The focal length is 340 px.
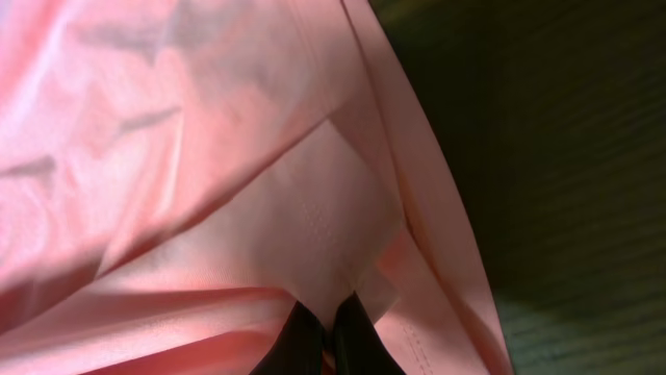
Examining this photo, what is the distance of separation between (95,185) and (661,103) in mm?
211

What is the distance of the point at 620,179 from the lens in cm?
10.0

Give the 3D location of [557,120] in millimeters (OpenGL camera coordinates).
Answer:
(71, 20, -104)

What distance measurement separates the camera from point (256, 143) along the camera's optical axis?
131mm

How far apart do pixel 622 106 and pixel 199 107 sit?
14.4cm

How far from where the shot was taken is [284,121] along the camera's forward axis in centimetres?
12.6

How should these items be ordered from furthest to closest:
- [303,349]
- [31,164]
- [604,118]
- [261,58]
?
1. [31,164]
2. [261,58]
3. [604,118]
4. [303,349]

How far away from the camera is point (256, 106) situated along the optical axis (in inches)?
5.06

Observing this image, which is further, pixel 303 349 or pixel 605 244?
pixel 605 244

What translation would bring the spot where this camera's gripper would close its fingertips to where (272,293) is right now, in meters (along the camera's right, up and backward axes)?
(-0.022, -0.006, -0.035)

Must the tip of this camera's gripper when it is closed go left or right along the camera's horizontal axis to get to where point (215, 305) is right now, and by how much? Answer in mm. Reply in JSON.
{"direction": "left", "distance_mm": 45}

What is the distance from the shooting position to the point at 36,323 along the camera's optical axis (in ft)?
0.493

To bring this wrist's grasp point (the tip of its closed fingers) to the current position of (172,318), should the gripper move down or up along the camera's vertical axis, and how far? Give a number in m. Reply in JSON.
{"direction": "down", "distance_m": 0.018}

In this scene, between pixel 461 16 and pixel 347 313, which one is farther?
pixel 461 16

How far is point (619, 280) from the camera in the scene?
10.1 centimetres

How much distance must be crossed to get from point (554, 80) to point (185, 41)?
13.5 cm

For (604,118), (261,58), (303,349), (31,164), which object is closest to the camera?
(303,349)

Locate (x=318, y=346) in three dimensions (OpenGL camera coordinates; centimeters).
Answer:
(-0.2, -2.9, -6.2)

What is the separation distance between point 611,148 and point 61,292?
8.99 inches

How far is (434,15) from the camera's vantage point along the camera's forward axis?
0.113 meters

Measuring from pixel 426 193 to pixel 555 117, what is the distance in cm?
4.6

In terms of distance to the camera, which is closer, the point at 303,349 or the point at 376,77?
the point at 303,349

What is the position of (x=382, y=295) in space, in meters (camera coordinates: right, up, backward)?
(0.018, -0.038, -0.119)

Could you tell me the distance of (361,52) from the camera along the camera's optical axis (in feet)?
0.393

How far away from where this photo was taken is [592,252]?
10.3cm

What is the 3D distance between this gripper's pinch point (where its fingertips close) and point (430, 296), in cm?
4.0

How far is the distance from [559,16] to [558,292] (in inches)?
3.39
